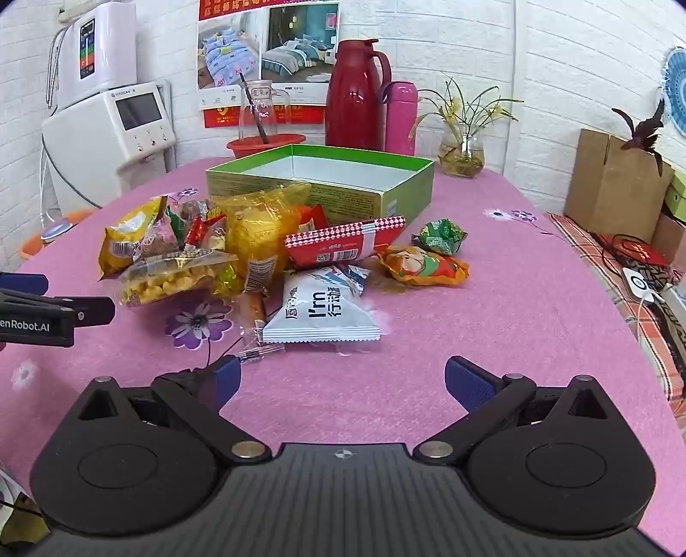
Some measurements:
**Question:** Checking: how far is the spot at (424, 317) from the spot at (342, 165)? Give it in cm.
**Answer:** 36.4 cm.

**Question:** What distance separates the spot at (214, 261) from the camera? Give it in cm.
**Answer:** 21.9 cm.

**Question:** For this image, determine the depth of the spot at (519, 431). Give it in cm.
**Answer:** 5.6 cm.

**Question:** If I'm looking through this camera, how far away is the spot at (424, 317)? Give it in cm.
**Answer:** 25.8 cm.

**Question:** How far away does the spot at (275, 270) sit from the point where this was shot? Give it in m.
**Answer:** 0.241 m.

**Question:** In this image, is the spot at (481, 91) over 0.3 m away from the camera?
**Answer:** Yep.

